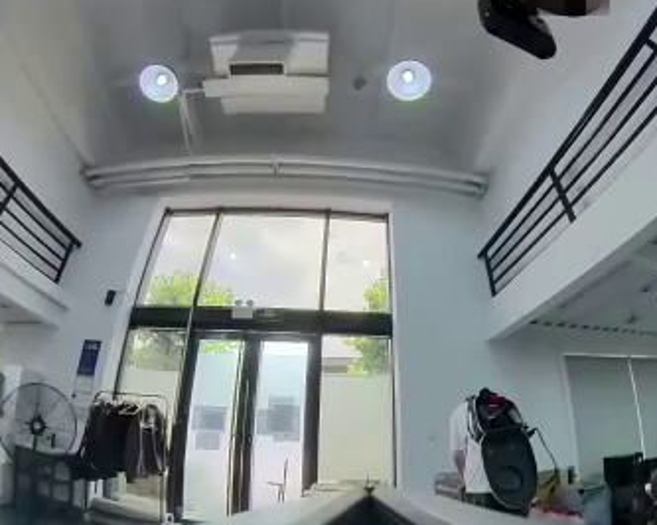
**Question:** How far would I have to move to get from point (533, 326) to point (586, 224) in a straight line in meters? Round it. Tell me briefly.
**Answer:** Straight line: 2.0 m.

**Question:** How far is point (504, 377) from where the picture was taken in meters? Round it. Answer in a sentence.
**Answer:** It's roughly 3.0 m from the lens.

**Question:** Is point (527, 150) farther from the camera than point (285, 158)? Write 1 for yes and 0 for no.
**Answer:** 0

